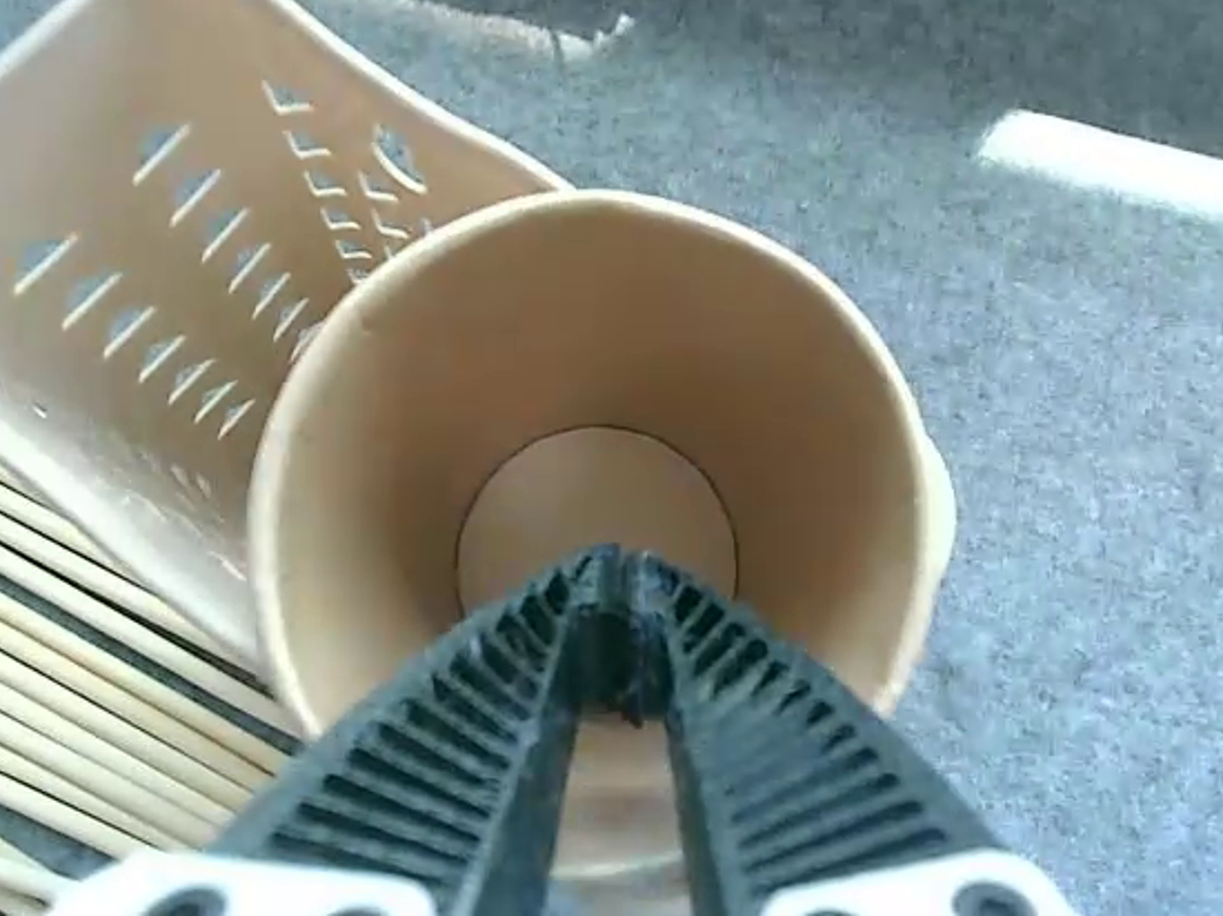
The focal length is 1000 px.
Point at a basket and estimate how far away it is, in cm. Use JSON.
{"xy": [187, 170], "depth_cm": 18.3}
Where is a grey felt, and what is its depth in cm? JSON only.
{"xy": [1141, 692], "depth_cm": 29.3}
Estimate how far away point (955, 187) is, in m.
0.341
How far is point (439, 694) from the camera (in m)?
0.102
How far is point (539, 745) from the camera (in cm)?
9.8
